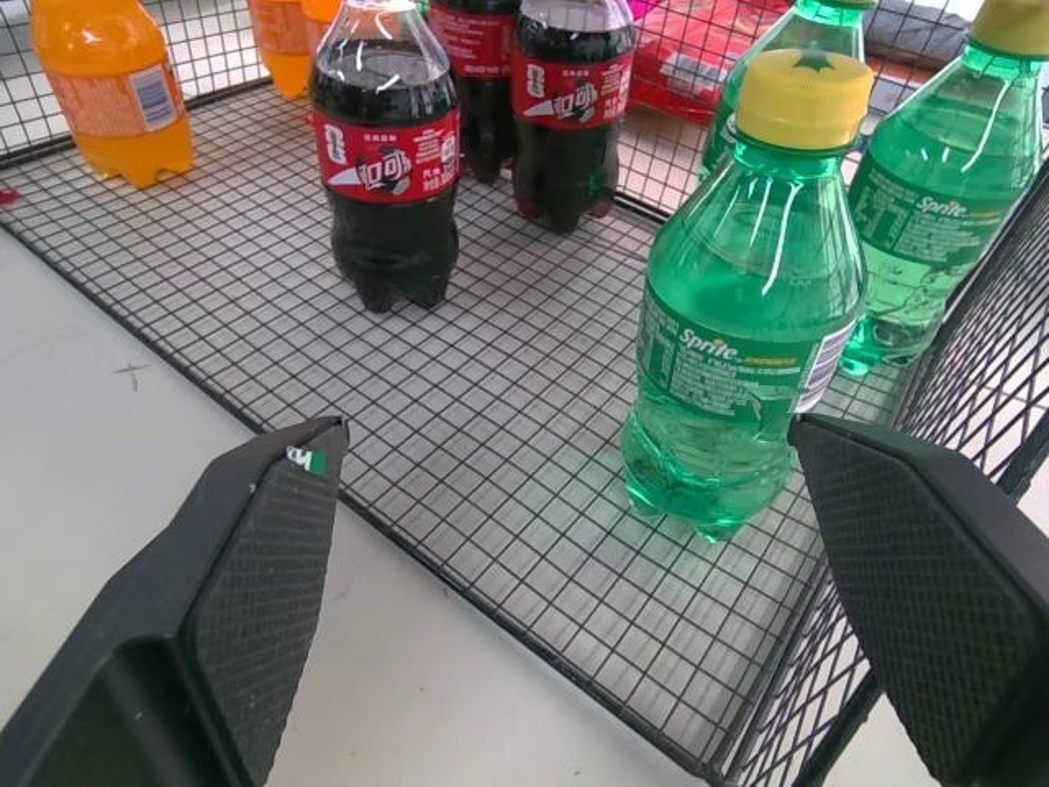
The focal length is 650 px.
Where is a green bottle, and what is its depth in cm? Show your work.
Pixel: (746, 313)
Endpoints: (653, 243), (851, 330)
Size in the image = √((851 − 653)² + (330 − 243)²) = 216 px
Real size ≈ 5.9 cm
Depth = focal length × real size / size in the image = 650 × 5.9 / 216 = 17.8 cm
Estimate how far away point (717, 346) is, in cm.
17.5
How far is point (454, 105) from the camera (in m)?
0.270
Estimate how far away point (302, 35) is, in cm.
42.7
